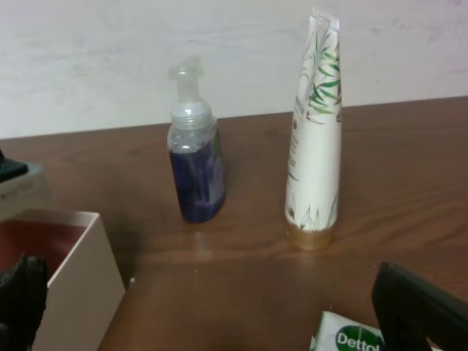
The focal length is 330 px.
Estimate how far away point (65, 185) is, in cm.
46.7
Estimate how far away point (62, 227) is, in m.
0.26
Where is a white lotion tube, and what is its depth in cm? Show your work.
Position in the image: (315, 147)
Opposite edges: (309, 249), (322, 13)
Size in pixels = √((322 − 309)² + (249 − 13)²) = 236 px
Real size ≈ 20.6 cm
Depth = focal length × real size ÷ size in pixels = 330 × 20.6 ÷ 236 = 28.8 cm
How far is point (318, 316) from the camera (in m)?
0.26
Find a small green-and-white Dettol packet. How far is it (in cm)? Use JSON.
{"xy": [345, 335], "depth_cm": 21.6}
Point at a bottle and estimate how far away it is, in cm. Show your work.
Position in the image: (194, 141)
Opposite edges: (167, 143), (219, 136)
Size in pixels = √((219 − 167)² + (143 − 136)²) = 52 px
Real size ≈ 5.6 cm
Depth = focal length × real size ÷ size in pixels = 330 × 5.6 ÷ 52 = 35.5 cm
